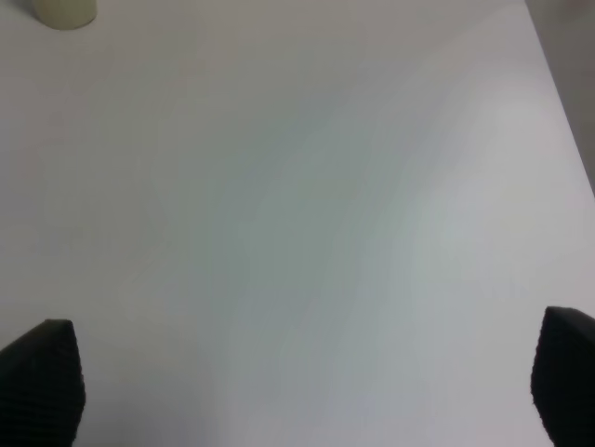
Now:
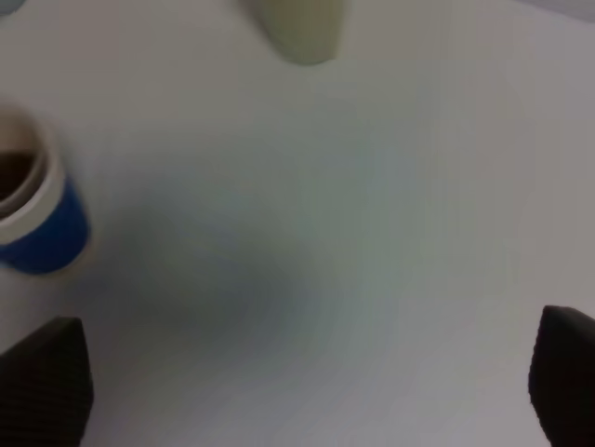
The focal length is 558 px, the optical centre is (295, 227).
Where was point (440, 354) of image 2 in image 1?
[218, 183]
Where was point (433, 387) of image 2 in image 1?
[217, 202]
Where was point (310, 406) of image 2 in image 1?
[131, 234]
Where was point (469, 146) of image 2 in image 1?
[211, 64]
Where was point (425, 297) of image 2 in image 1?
[200, 155]
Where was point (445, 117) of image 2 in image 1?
[189, 51]
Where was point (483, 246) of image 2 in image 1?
[234, 118]
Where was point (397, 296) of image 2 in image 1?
[180, 158]
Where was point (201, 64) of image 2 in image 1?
out of view
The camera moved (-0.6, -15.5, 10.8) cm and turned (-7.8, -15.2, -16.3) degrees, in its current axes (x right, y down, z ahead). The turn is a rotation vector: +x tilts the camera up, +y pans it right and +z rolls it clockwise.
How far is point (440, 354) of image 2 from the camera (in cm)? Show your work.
Match in image 1: (218, 183)
Lens distortion: small
With the camera's turn undone = (218, 183) rotated by (7.8, 15.2, 16.3) degrees = (392, 107)
Disparity in y = 107 - 354 = -247 px
Pixels from centre = 107 - 227 = -120 px
Depth = (focal length × move down - pixels from centre × move ahead) / disparity = (558 × (-15.5) - (-120) × 10.8) / (-247) = (-8649 - (-1296)) / (-247) = -7353 / (-247) = 29.8 cm
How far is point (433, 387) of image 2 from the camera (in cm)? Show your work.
Match in image 1: (217, 202)
Lens distortion: small
With the camera's turn undone = (217, 202) rotated by (7.8, 15.2, 16.3) degrees = (385, 125)
Disparity in y = 125 - 387 = -262 px
Pixels from centre = 125 - 227 = -102 px
Depth = (focal length × move down - pixels from centre × move ahead) / disparity = (558 × (-15.5) - (-102) × 10.8) / (-262) = (-8649 - (-1101.6)) / (-262) = -7547.4 / (-262) = 28.8 cm
